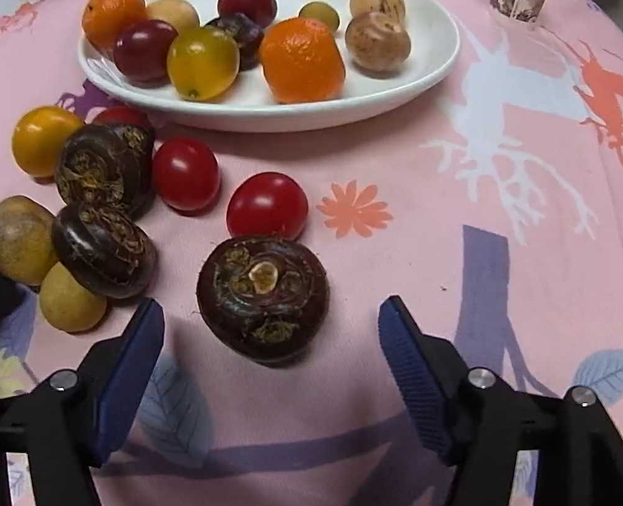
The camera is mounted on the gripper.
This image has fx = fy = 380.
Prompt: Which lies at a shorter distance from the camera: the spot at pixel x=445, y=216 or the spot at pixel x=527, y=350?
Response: the spot at pixel x=527, y=350

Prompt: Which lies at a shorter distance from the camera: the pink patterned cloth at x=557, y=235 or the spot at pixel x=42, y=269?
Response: the spot at pixel x=42, y=269

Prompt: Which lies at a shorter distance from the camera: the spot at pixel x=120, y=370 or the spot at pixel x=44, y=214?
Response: the spot at pixel x=120, y=370

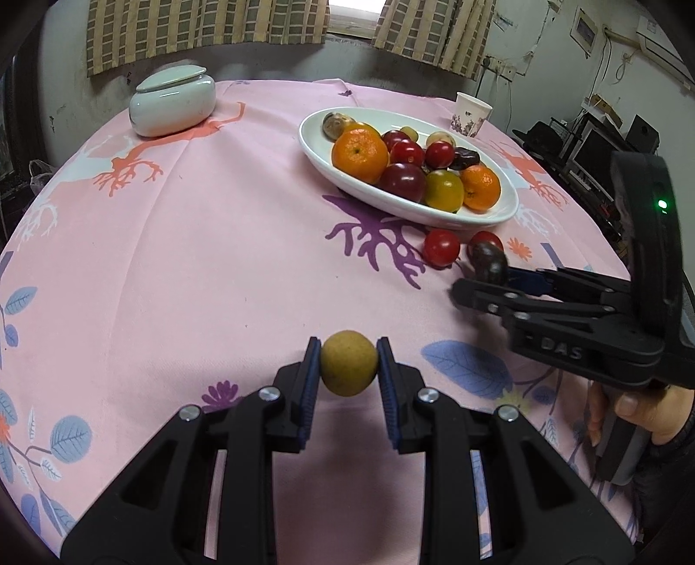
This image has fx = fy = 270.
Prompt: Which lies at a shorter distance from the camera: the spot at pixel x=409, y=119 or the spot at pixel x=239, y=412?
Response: the spot at pixel x=239, y=412

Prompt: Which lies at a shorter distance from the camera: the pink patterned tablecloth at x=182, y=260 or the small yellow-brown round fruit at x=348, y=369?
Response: the small yellow-brown round fruit

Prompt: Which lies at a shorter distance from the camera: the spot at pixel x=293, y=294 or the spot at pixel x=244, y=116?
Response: the spot at pixel x=293, y=294

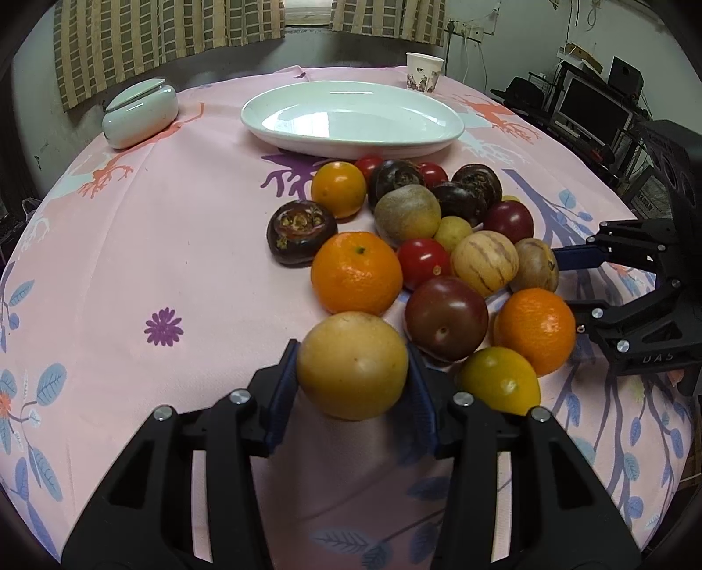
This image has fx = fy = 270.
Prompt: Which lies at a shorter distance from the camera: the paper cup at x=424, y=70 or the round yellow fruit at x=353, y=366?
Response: the round yellow fruit

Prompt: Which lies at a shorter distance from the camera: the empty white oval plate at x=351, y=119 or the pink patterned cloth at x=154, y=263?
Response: the pink patterned cloth

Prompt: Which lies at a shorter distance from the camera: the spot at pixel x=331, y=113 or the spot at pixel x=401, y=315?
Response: the spot at pixel x=401, y=315

